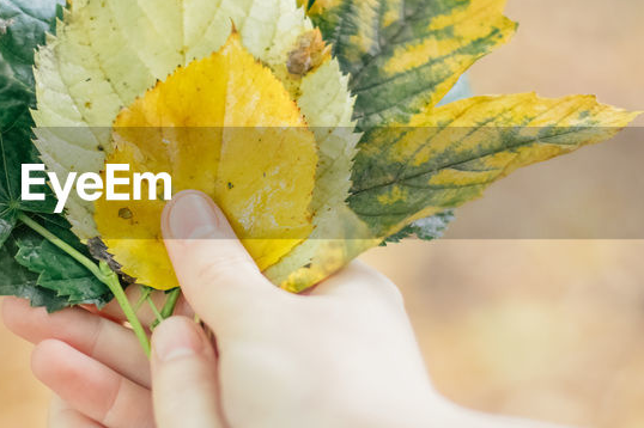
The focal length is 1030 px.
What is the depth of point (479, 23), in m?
0.244
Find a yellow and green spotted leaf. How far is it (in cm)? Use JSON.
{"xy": [467, 152], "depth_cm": 24.1}
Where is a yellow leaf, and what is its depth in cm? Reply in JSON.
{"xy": [175, 32], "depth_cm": 23.6}
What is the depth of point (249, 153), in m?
0.234
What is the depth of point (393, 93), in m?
0.251
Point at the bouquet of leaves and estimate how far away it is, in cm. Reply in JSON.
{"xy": [166, 72], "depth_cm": 23.9}
